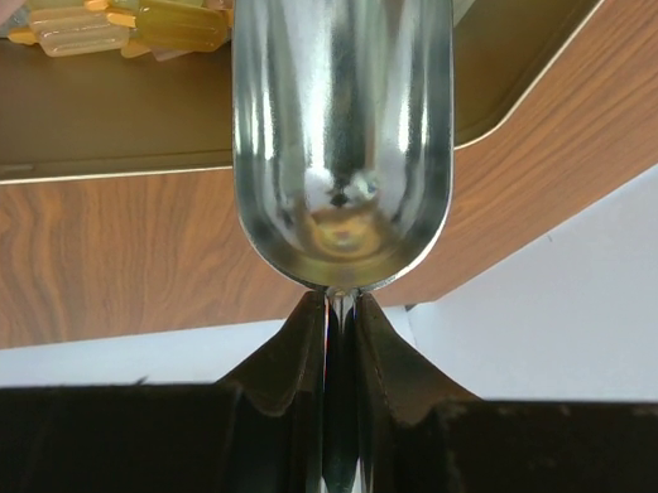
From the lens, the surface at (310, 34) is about 10.8 cm away.
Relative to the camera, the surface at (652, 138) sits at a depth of 34.8 cm.
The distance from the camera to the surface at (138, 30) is 16.0 cm.
